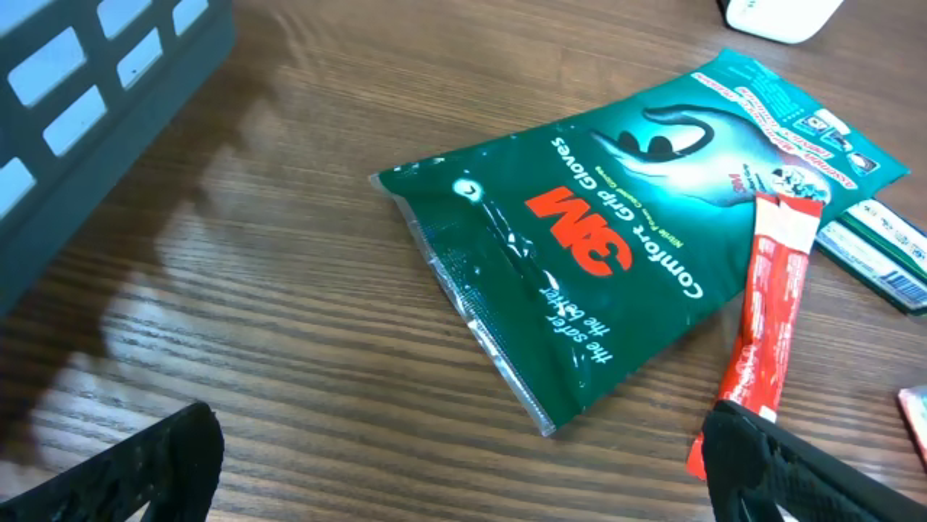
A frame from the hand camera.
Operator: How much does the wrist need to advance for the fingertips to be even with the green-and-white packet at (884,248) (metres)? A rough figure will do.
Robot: ~0.17 metres.
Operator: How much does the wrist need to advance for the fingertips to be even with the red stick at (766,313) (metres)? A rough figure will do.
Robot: ~0.11 metres.
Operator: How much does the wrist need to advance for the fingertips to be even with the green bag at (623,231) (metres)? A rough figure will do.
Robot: ~0.14 metres.
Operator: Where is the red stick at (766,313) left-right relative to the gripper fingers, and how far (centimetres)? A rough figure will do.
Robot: 14 centimetres right.
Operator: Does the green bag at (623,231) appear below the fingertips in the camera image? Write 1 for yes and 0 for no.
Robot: 0.
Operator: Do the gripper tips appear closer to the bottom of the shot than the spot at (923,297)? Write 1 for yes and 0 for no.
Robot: 1.
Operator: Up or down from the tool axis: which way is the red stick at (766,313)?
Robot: Down.
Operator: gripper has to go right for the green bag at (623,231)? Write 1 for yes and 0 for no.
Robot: 1
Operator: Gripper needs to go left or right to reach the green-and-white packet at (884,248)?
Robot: Right.
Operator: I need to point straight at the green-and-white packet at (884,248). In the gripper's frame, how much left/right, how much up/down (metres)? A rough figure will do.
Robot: 0.24 metres right; 0.04 metres down.
